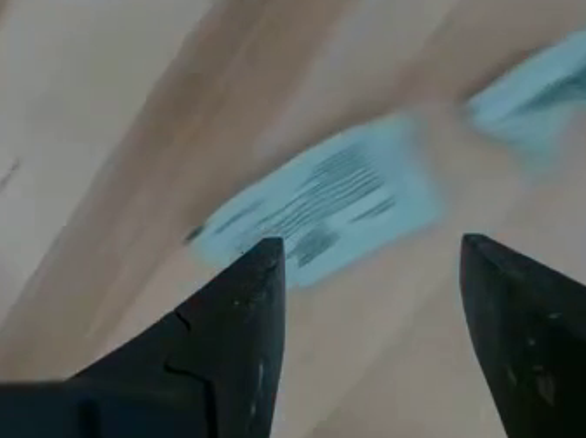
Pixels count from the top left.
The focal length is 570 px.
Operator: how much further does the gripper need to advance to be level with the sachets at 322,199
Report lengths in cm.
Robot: 4.6
